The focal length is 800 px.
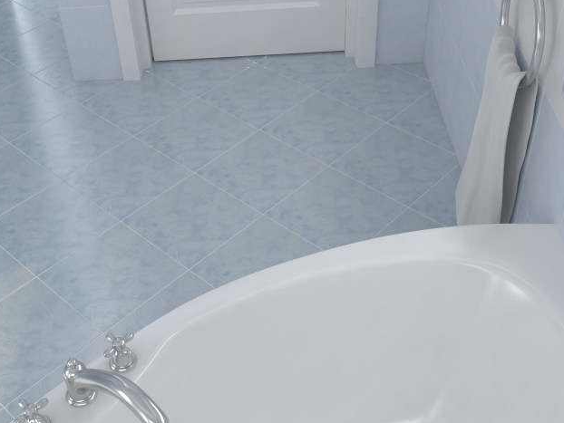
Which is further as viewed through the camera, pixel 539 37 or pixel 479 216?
pixel 479 216

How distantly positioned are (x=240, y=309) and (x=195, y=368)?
164 mm

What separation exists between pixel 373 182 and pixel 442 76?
1.78ft

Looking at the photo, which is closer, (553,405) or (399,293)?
(553,405)

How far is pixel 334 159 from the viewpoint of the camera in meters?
2.84

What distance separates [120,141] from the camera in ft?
9.67

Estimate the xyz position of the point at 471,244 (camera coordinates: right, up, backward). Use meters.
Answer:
(0.43, -0.07, -1.88)

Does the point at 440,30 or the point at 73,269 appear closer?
the point at 73,269

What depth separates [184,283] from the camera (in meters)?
2.41

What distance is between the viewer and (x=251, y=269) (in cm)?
245

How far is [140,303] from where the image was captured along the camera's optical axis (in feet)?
7.72

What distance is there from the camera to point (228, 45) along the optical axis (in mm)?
3322

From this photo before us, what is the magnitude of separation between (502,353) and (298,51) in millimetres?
1869

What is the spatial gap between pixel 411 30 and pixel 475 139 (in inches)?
41.9

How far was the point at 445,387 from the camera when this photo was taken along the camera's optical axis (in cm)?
194

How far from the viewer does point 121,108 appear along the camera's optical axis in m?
3.11

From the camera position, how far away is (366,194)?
2.70 metres

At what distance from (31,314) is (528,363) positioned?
1.38 metres

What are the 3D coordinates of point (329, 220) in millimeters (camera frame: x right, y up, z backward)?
(152, -29, -2602)

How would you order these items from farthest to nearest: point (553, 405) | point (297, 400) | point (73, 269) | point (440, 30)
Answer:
point (440, 30) → point (73, 269) → point (297, 400) → point (553, 405)

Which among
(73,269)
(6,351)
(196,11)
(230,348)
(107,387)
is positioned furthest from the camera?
(196,11)

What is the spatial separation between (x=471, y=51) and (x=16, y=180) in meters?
1.60

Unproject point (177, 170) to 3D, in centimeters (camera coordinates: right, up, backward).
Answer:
(-37, 14, -281)
